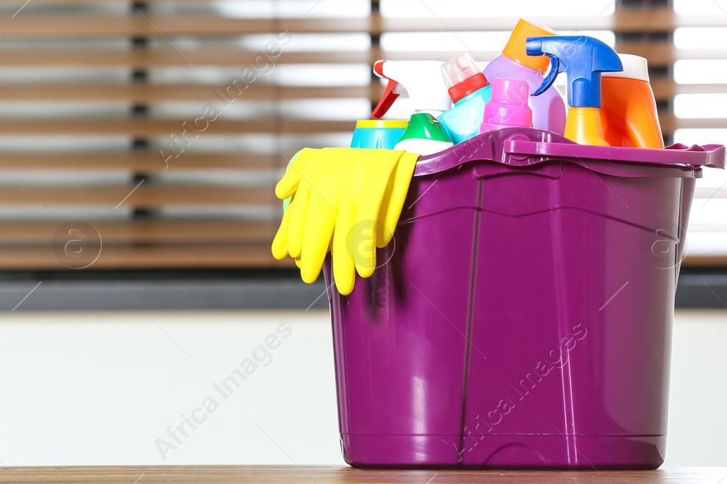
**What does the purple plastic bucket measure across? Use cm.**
~28.6 centimeters

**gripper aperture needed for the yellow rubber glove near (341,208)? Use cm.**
~11.5 centimeters

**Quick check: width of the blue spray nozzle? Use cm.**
~7.0 centimeters

